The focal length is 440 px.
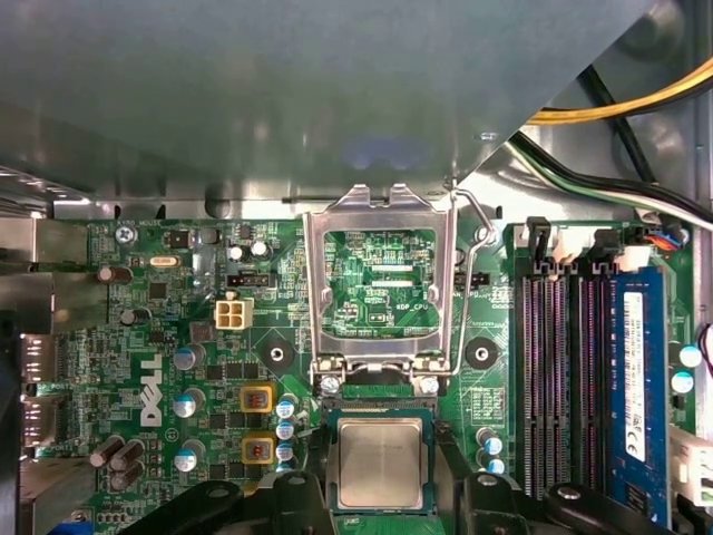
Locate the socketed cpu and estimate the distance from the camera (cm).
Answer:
(381, 463), 15.4 cm

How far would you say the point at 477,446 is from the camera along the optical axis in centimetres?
16.2

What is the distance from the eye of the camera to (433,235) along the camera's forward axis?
164 mm

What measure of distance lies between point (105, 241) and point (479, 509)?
152 mm

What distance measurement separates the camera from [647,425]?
13.6 centimetres

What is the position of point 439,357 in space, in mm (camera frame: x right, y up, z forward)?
(30, -30, 159)

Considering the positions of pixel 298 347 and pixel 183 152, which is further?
pixel 298 347

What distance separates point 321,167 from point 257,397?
0.084 meters

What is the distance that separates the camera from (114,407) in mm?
161

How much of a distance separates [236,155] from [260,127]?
23 millimetres

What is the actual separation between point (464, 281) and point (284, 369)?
7.3 cm

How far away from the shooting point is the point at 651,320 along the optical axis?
0.447ft

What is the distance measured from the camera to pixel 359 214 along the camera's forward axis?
13.9cm

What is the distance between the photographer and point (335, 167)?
123mm

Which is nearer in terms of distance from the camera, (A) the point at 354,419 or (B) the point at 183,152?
(B) the point at 183,152

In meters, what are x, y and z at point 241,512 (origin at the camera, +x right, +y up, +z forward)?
(-0.026, -0.054, 0.098)

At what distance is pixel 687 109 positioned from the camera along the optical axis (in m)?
0.176

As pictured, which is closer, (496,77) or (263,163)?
(496,77)
